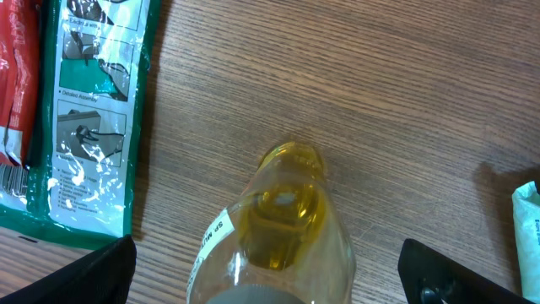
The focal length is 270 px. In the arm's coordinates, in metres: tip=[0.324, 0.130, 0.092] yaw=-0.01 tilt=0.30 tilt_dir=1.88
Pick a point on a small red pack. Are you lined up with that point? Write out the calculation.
Small red pack: at (13, 46)
Spot straight below the gripper: (281, 179)
Offset right in the image: about -0.179 m
Offset up in the image: about 0.090 m
Image right, in the arm's axes = (cos(yaw), sin(yaw)) = (cos(-0.01), sin(-0.01)) = (1.000, -0.010)
Image up, in the arm's axes = (-sin(yaw), cos(yaw)) = (0.010, 1.000)
Move = offset right * image right + offset up * image up = -0.179 * (1.000, -0.010) + 0.090 * (0.010, 1.000) = (-0.178, 0.092) m
New position = tip + move = (0.324, 0.130) + (-0.178, 0.092) = (0.146, 0.222) m
Length of the move = sqrt((-0.178)^2 + 0.092^2) = 0.200 m
Lined up (within 0.02 m)? 0.200 >= 0.02, so no
